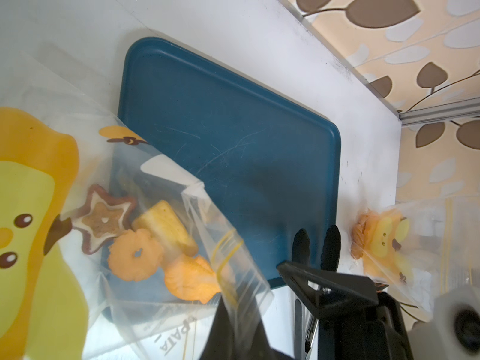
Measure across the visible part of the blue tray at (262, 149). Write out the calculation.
Actual size ≈ 38.4 cm
Opposite edges: (151, 37), (326, 230)
Apparent size = √((326 − 151)² + (230 − 37)²) = 261 px
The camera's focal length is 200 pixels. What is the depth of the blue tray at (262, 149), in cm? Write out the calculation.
Distance from the camera = focal length × actual size / apparent size = 200 × 38.4 / 261 = 29.4 cm
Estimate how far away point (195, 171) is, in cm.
23.2
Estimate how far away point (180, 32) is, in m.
0.225
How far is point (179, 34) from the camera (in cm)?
22.4
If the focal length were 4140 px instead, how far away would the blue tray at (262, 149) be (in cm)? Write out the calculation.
Distance from the camera = focal length × actual size / apparent size = 4140 × 38.4 / 261 = 609.1 cm
